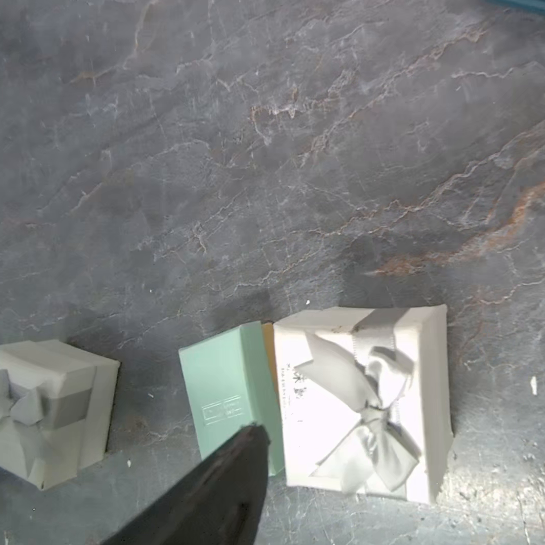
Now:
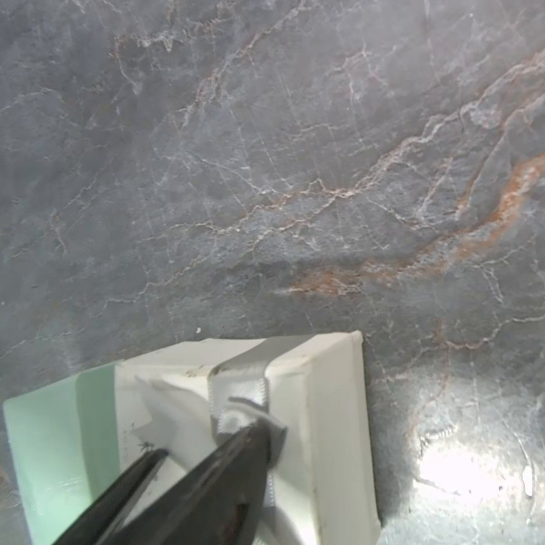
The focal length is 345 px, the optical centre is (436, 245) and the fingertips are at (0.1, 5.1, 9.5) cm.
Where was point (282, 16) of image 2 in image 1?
[373, 99]
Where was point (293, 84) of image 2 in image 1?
[379, 140]
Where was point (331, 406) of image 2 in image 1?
[430, 352]
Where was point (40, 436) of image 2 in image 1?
[210, 375]
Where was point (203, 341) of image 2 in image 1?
[326, 309]
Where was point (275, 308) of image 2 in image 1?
[364, 284]
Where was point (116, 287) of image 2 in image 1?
[245, 275]
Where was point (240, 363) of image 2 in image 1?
[372, 324]
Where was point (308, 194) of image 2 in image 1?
[389, 209]
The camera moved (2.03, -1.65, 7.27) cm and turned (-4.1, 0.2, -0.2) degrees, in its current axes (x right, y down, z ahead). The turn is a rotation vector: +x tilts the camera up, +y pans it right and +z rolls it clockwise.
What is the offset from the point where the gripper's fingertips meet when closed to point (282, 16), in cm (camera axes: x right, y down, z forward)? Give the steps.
Match in image 1: (373, 99)
Lens distortion: small
With the camera's turn undone = (373, 99) rotated by (4.1, -0.2, 0.2) degrees = (370, 69)
Parallax in x = 370 - 282 = 88 px
Pixels from centre = 370 - 436 = -66 px
Depth = (focal length × move right - pixels from centre × move ahead) / parallax = (345 × 2.03 - (-66) × 7.27) / 88 = (700.35 - (-479.82)) / 88 = 1180.17 / 88 = 13.4 cm
Right of the camera ≈ -6.0 cm
Down from the camera ≈ -8.3 cm
From the fingertips = (right, down, depth) - fingertips = (-6.0, -8.3, 13.4) - (0.1, 5.1, 9.5) = (-6.1, -13.4, 3.9) cm
If I closed now, would that point be between the fingertips? no
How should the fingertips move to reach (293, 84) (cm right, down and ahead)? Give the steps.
Match in image 1: (379, 140)
Lens distortion: small
With the camera's turn undone = (379, 140) rotated by (4.1, -0.2, 0.2) degrees = (377, 112)
Parallax in x = 377 - 293 = 84 px
Pixels from centre = 377 - 436 = -59 px
Depth = (focal length × move right - pixels from centre × move ahead) / parallax = (345 × 2.03 - (-59) × 7.27) / 84 = (700.35 - (-428.93)) / 84 = 1129.28 / 84 = 13.4 cm
Right of the camera ≈ -5.6 cm
Down from the camera ≈ -5.9 cm
From the fingertips = (right, down, depth) - fingertips = (-5.6, -5.9, 13.4) - (0.1, 5.1, 9.5) = (-5.7, -11.0, 3.9) cm
If I closed now, would that point be between the fingertips? no
